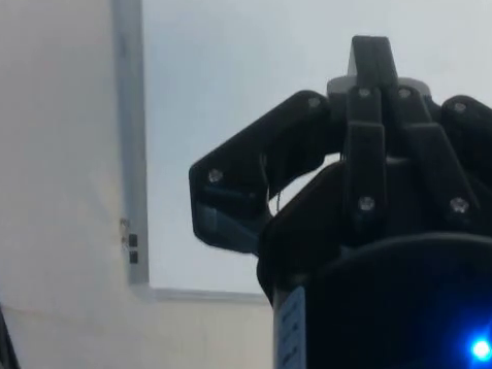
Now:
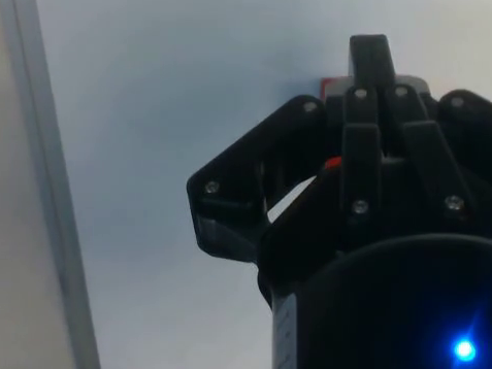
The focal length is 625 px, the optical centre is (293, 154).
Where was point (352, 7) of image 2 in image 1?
out of view
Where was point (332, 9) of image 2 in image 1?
out of view
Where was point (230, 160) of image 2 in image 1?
moved
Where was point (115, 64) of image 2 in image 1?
out of view
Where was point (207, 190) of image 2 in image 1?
moved
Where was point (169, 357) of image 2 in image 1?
[206, 140]
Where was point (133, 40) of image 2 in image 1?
out of view
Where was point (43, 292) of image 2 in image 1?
[103, 65]
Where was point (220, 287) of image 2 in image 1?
[257, 68]
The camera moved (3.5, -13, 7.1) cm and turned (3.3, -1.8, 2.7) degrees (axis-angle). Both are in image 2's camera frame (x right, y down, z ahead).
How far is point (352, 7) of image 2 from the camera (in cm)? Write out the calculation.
Match in image 1: out of view, so can't triangulate
Estimated depth ≈ 31.8 cm
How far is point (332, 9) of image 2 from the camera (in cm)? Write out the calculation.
Match in image 1: out of view, so can't triangulate
Estimated depth ≈ 31.8 cm
